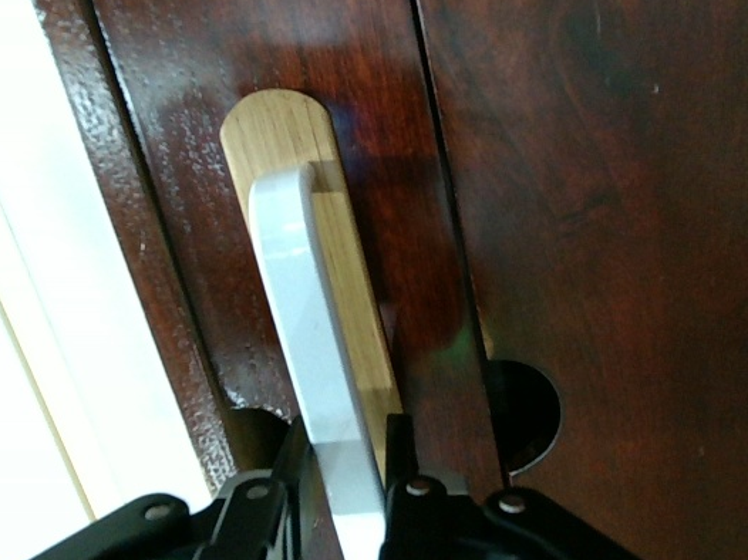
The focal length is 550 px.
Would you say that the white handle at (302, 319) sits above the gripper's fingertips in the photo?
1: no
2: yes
2

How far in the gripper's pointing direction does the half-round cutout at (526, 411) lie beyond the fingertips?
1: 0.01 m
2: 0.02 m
1

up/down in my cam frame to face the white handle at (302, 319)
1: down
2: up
2

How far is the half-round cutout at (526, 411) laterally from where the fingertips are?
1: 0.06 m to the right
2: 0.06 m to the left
1

